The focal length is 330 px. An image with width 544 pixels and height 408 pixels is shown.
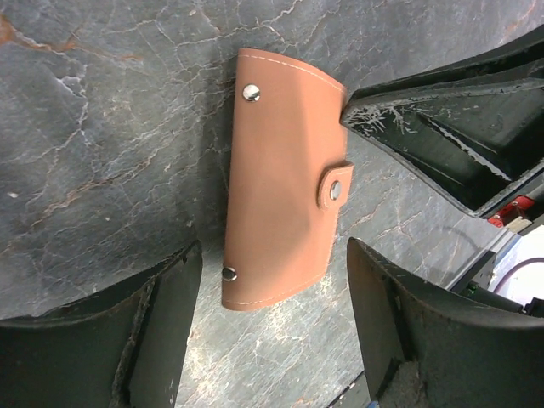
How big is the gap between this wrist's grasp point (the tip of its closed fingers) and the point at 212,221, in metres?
0.031

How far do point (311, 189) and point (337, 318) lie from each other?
0.137 m

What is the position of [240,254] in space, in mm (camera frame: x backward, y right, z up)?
(-143, -16, -21)

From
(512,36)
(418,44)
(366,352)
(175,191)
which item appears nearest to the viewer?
(366,352)

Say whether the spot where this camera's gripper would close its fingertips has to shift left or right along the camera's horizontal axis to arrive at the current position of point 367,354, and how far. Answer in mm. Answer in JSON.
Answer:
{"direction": "right", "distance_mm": 33}

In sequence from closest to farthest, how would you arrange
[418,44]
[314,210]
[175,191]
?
[175,191] < [314,210] < [418,44]

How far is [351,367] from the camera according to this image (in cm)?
29.4

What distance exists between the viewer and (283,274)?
160 millimetres

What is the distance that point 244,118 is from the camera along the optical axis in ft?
0.432

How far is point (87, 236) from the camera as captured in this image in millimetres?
121

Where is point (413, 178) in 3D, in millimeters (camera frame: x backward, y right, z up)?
(-268, 110, 22)

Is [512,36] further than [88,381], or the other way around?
[512,36]

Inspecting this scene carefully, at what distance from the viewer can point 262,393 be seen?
0.716 ft

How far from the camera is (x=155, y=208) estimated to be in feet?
0.440

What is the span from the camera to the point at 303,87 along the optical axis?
13.7 cm

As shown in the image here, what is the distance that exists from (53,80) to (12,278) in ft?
0.216

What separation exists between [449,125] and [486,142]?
18 mm

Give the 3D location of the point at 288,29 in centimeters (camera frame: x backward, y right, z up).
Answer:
(-15.1, 0.5, 8.0)

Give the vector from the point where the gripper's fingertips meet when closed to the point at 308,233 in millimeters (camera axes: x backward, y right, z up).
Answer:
(-15, 17, 6)

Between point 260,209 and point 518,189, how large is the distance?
0.369 feet

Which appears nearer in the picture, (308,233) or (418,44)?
(308,233)

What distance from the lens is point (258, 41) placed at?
0.470 feet

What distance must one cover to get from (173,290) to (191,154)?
0.188 ft

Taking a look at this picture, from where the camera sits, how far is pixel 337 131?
0.164 metres

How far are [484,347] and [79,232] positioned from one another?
123mm

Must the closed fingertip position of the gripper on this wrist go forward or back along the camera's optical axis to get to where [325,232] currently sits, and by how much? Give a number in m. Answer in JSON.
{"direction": "forward", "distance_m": 0.027}

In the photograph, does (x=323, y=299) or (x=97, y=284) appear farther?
(x=323, y=299)
